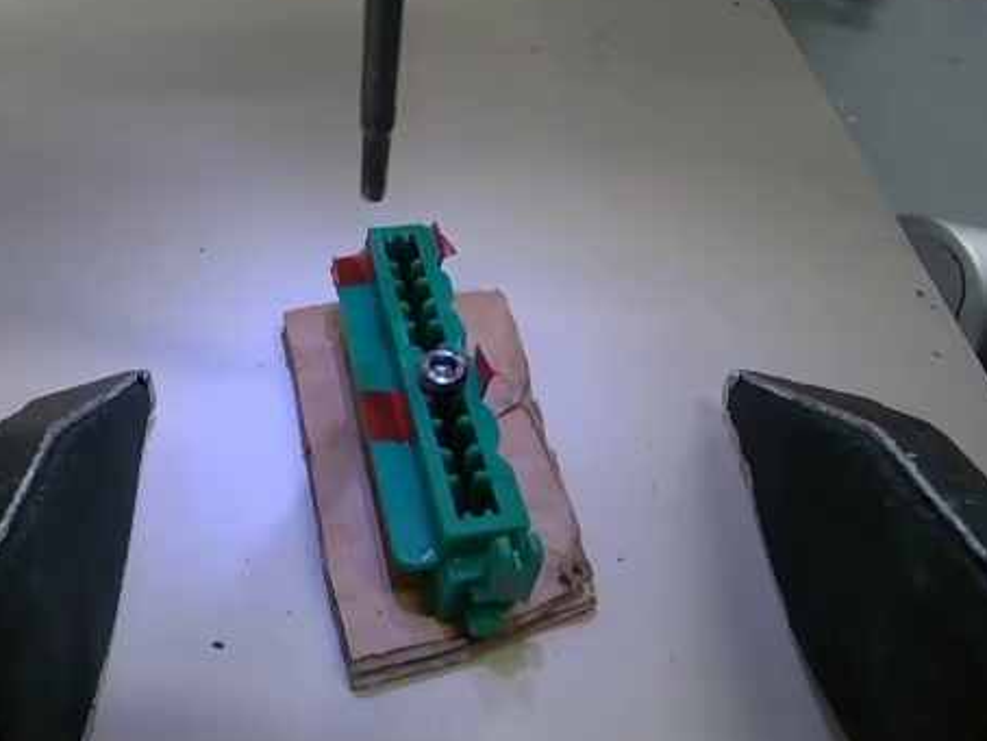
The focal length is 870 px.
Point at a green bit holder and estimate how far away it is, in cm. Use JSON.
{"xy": [453, 511], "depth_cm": 8.4}
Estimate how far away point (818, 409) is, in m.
0.08
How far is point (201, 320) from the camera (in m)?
0.12
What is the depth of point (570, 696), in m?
0.09
